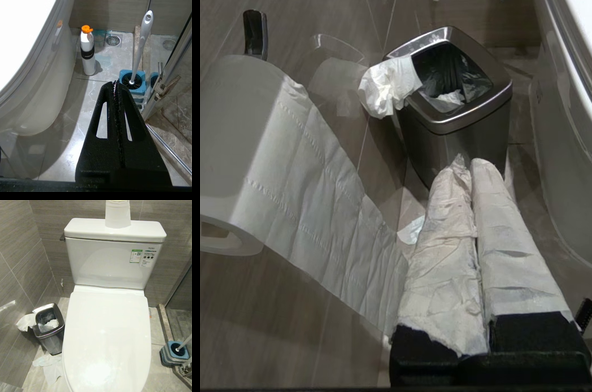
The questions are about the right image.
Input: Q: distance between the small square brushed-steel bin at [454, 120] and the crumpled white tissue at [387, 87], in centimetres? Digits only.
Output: 13.8
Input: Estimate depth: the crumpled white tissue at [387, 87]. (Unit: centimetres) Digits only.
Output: 63.7
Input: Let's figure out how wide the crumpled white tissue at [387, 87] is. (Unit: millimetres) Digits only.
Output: 105
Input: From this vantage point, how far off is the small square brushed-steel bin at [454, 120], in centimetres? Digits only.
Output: 59.3
